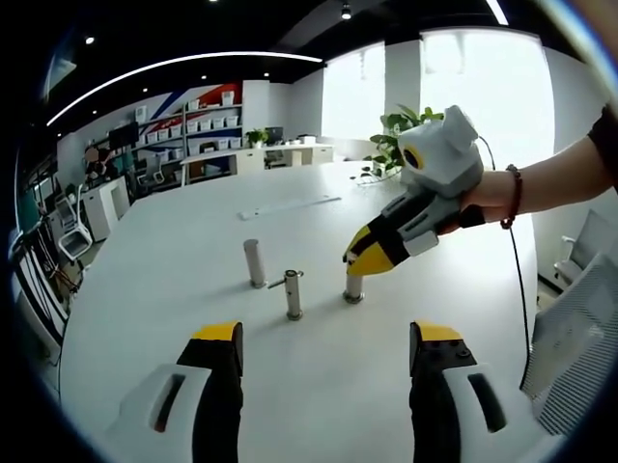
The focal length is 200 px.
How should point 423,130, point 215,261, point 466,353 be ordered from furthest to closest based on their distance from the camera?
point 215,261 > point 423,130 > point 466,353

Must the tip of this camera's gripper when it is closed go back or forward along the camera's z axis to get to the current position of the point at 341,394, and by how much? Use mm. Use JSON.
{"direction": "forward", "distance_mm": 22}

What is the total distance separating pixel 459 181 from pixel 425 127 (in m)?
0.058

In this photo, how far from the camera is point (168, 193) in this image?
72.1 cm

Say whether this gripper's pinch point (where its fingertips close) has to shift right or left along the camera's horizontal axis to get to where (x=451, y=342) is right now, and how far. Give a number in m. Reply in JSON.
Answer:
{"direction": "right", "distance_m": 0.060}

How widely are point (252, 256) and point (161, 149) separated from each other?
18.195 feet

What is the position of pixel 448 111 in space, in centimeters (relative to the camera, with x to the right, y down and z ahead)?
(11.0, -10.7, 12.7)

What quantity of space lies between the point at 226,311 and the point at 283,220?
0.269m

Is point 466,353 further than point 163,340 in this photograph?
No

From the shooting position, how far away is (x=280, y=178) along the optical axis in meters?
0.839

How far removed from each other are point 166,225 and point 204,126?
16.637 ft

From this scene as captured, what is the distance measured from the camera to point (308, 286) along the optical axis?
0.266 m

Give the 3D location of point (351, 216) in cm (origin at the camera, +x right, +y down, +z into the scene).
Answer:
(7.1, -4.3, 47.9)

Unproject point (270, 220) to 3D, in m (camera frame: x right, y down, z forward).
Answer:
(-0.114, -0.032, 0.453)

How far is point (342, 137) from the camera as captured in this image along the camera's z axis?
12.560ft

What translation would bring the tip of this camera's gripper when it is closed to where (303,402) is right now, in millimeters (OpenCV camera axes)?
(-18, 84, 14)

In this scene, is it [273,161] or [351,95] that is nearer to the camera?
[351,95]

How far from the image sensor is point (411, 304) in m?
0.233

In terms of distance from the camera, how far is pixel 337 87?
11.546 feet

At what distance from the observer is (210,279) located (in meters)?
0.266

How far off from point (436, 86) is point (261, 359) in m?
3.086

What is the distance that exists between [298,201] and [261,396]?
50.0 cm

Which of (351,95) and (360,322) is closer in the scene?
(360,322)

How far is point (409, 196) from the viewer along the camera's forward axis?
21.2cm

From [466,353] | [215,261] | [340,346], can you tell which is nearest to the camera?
[466,353]

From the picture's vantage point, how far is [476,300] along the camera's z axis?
0.224m

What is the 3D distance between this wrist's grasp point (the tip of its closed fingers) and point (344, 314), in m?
0.115
